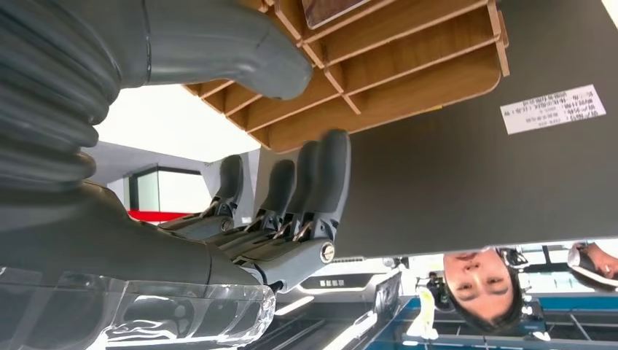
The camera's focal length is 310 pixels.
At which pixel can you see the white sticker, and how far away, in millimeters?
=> [553, 110], 257 mm
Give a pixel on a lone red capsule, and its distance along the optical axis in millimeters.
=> I don't see a lone red capsule.
